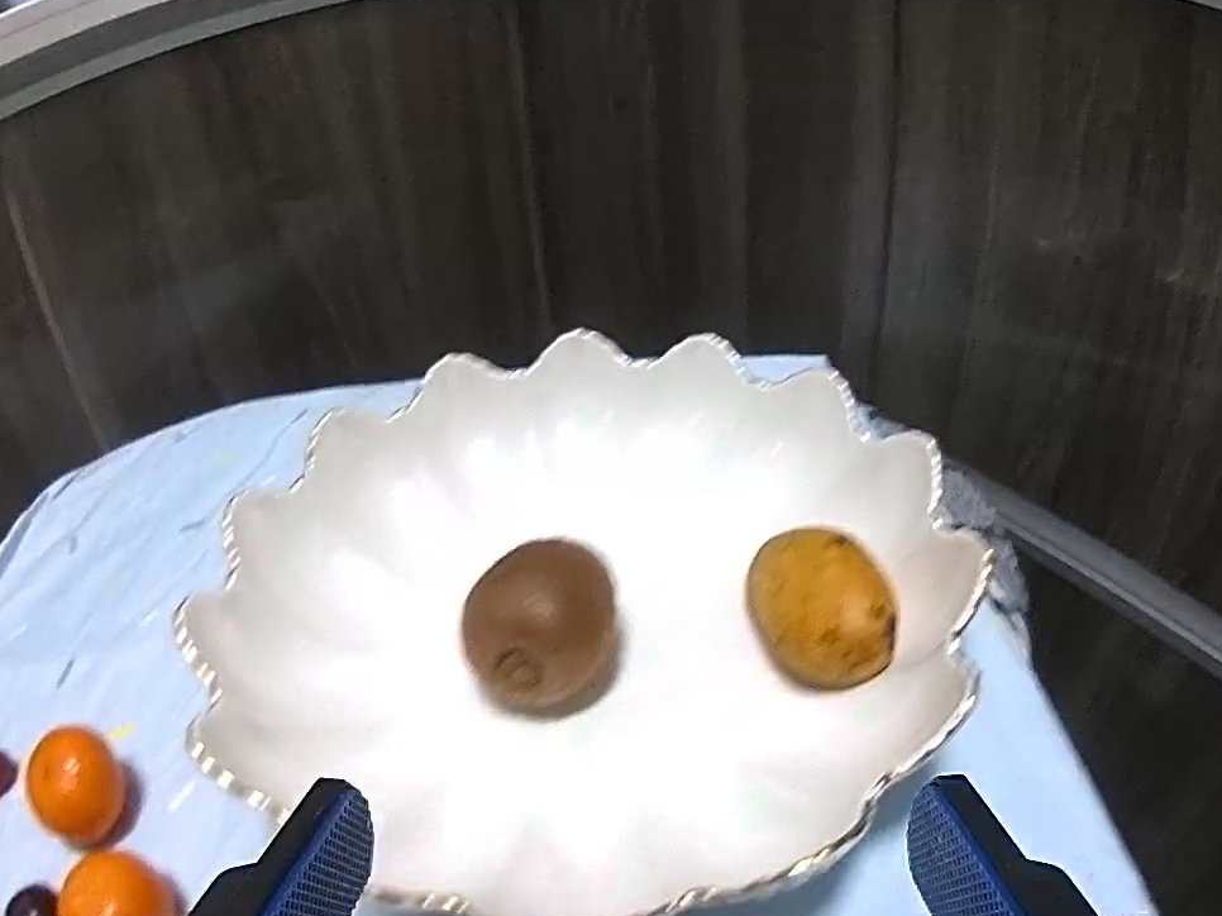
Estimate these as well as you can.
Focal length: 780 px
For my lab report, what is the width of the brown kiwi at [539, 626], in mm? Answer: 54
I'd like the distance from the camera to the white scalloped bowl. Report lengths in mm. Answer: 257
